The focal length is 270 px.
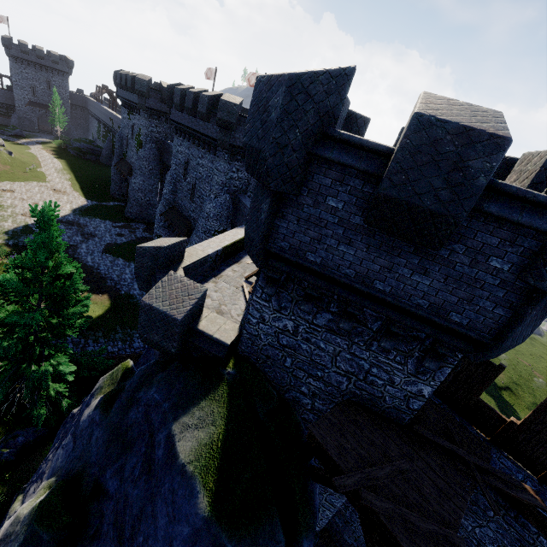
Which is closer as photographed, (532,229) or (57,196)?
(532,229)

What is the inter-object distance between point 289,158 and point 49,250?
34.8 ft

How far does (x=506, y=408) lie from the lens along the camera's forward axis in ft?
103

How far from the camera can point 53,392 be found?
1211 centimetres

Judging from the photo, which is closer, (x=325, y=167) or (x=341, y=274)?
(x=325, y=167)

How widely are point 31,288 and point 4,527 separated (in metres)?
7.80

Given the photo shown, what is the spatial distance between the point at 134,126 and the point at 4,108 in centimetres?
5388

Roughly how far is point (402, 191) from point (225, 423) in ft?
20.8

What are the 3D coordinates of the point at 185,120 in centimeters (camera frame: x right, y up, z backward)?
(-795, 1371, -2458)

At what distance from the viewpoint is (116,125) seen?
169 ft

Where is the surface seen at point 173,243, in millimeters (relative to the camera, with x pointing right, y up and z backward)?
(-3732, 1128, -10164)

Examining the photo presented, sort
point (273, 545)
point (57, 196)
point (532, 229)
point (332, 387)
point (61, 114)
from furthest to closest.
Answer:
point (61, 114), point (57, 196), point (332, 387), point (273, 545), point (532, 229)

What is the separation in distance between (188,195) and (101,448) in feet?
74.1

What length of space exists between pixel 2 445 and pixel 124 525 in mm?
10253

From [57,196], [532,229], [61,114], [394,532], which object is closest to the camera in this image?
[532,229]

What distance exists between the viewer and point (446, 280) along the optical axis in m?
5.05

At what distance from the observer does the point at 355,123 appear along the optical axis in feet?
30.2

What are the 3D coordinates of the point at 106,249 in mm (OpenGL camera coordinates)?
(-18185, 2651, -29766)

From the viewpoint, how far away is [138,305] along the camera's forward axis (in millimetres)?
23609

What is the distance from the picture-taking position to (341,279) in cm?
568

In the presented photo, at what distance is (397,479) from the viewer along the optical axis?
18.8 ft

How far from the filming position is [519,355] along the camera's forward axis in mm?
42531

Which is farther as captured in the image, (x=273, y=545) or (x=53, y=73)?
(x=53, y=73)
